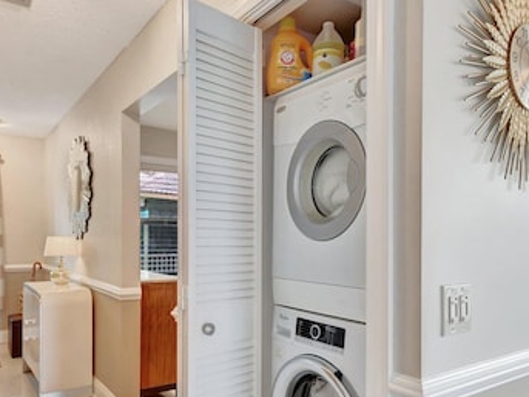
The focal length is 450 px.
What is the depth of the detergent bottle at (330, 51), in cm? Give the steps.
Opposite edges: (329, 20), (327, 70)
Physical size ≈ 18.3 cm
Size in pixels = √((329 − 327)² + (70 − 20)²) = 50 px
Distance = focal length × physical size / size in pixels = 450 × 18.3 / 50 = 164.7 cm
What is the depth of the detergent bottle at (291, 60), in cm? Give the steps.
Opposite edges: (290, 15), (285, 89)
Physical size ≈ 29.0 cm
Size in pixels = √((290 − 285)² + (89 − 15)²) = 74 px
Distance = focal length × physical size / size in pixels = 450 × 29.0 / 74 = 176.4 cm
